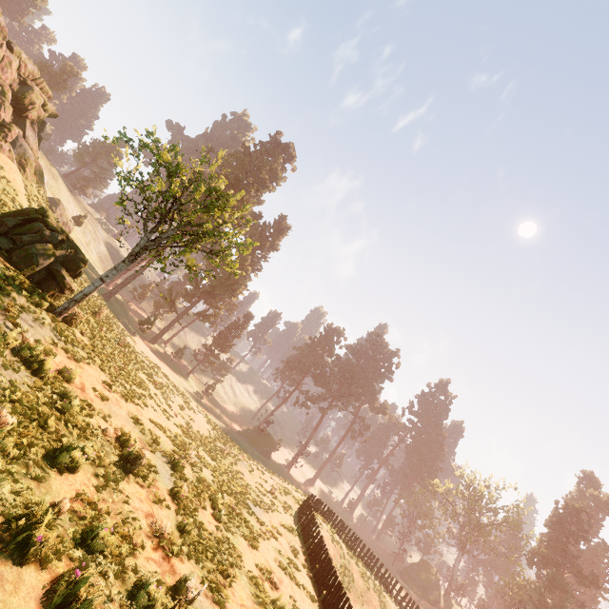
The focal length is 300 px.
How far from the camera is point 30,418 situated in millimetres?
6742

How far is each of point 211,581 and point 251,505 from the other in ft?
35.5

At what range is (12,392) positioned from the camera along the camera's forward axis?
22.9 ft

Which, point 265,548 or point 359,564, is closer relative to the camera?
point 265,548

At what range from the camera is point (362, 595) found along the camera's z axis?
24.7 m

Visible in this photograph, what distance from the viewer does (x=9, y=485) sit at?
5004mm

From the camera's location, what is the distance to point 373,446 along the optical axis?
259 ft

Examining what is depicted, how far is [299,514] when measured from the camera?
21.6 metres

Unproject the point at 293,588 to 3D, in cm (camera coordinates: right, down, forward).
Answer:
(-42, 1090, 1169)

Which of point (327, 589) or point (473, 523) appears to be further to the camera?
point (473, 523)

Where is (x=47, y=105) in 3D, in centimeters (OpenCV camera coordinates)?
(-2080, -1611, 2461)

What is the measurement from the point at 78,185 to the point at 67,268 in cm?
7569

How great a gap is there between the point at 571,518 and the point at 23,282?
2943 inches

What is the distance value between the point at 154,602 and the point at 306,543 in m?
16.6

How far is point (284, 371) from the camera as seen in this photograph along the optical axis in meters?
66.3

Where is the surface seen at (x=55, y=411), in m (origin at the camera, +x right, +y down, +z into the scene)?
(-6.38, 2.75, 7.81)

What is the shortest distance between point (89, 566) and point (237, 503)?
1052cm

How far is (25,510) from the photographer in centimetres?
491

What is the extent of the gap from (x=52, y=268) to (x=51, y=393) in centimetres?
703

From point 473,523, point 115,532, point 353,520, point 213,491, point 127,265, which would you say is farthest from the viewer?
point 353,520

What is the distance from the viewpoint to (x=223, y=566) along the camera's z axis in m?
8.15

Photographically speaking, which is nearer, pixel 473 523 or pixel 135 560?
pixel 135 560

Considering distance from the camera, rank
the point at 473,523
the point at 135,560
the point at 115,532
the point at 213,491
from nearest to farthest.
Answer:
the point at 135,560 < the point at 115,532 < the point at 213,491 < the point at 473,523
